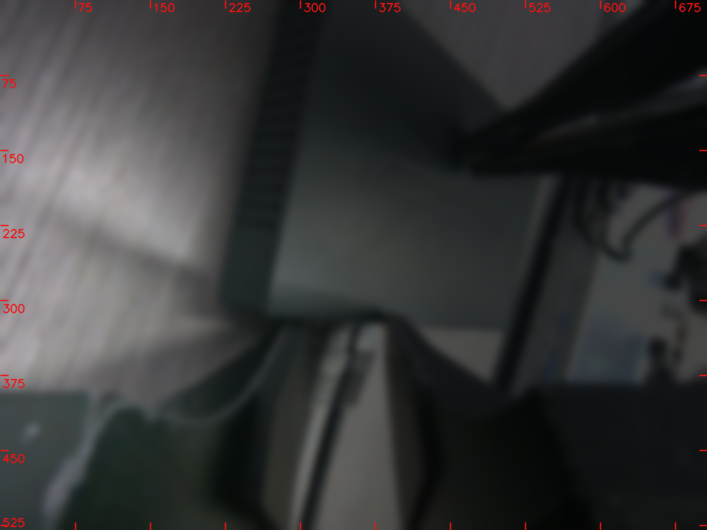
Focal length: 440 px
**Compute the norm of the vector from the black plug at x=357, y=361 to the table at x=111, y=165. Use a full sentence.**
The distance from the black plug at x=357, y=361 to the table at x=111, y=165 is 10.0 centimetres.

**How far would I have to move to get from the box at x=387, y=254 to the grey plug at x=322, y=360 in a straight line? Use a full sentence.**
Between the box at x=387, y=254 and the grey plug at x=322, y=360, the distance is 4.2 centimetres.

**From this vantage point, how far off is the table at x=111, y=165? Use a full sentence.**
The table at x=111, y=165 lies at roughly 10.4 centimetres from the camera.

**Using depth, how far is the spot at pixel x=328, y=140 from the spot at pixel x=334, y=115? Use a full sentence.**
Between the spot at pixel x=328, y=140 and the spot at pixel x=334, y=115, the distance is 0.7 centimetres.

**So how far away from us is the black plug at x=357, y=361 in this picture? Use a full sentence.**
Relative to the camera, the black plug at x=357, y=361 sits at a depth of 15.8 centimetres.

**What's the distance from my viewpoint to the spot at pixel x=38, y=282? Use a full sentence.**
In this image, the depth of the spot at pixel x=38, y=282 is roughly 9.7 centimetres.

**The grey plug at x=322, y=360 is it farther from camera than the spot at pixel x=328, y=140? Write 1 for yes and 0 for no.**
1

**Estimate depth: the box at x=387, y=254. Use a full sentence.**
The box at x=387, y=254 lies at roughly 14.6 centimetres from the camera.

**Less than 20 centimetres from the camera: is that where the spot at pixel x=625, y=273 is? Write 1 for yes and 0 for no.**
0

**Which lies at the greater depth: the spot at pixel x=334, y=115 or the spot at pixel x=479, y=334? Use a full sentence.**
Depth comparison of the spot at pixel x=334, y=115 and the spot at pixel x=479, y=334: the farther is the spot at pixel x=479, y=334.

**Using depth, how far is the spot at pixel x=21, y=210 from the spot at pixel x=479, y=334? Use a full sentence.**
The distance of the spot at pixel x=21, y=210 from the spot at pixel x=479, y=334 is about 23.2 centimetres.

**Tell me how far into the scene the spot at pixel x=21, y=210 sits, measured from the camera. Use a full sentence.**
Measured from the camera, the spot at pixel x=21, y=210 is 9.3 centimetres away.

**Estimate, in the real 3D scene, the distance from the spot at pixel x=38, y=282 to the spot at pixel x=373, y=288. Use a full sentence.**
From the spot at pixel x=38, y=282 to the spot at pixel x=373, y=288 it is 9.1 centimetres.

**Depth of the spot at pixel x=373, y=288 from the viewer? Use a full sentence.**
Measured from the camera, the spot at pixel x=373, y=288 is 14.4 centimetres away.

